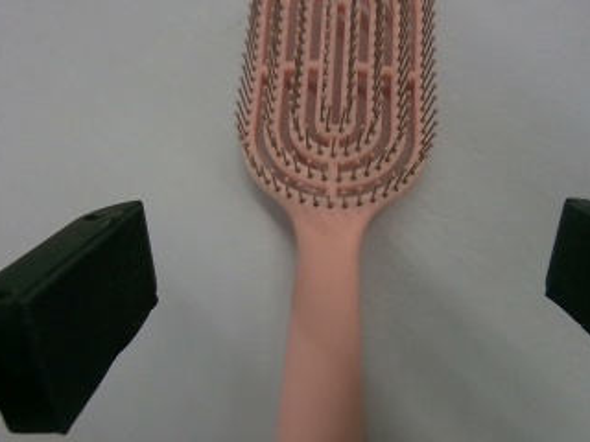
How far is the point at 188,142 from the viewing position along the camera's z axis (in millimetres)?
166

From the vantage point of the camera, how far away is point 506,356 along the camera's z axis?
13.9cm

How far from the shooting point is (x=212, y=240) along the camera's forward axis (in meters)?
0.157

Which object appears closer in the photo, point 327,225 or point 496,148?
point 327,225

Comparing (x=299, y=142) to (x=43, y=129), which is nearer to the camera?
(x=299, y=142)

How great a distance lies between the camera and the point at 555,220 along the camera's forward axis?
148 millimetres

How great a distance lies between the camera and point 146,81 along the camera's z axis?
17.3 cm

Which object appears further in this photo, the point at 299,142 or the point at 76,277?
the point at 299,142

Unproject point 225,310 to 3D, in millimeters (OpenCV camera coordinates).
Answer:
(-25, 33, 151)

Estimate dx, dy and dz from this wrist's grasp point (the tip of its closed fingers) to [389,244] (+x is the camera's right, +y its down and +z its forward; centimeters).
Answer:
(2.0, 0.2, 3.9)

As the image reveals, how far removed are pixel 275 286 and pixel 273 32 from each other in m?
0.100

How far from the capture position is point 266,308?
0.493 feet

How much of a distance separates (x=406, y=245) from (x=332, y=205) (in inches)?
1.43

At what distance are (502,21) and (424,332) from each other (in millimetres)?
136

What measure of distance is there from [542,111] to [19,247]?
0.215 metres

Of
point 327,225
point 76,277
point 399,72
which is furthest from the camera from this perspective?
point 399,72

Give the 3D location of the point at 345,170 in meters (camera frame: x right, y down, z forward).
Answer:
(0.018, -0.018, 0.142)

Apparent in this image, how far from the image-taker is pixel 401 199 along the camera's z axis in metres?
0.154

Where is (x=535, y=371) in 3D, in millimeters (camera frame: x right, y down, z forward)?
(86, 54, 137)

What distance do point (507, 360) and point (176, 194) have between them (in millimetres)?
139

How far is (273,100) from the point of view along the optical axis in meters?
0.152

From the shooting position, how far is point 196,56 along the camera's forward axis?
0.568 feet

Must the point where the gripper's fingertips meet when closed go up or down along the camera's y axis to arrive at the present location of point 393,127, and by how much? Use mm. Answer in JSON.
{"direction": "up", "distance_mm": 41}

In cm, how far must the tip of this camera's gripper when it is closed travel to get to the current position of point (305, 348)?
3.8

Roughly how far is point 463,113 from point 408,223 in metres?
0.052

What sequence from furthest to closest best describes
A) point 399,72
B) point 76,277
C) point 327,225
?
point 399,72, point 327,225, point 76,277

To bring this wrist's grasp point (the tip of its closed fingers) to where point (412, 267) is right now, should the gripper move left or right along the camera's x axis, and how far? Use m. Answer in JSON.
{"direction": "right", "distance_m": 0.028}
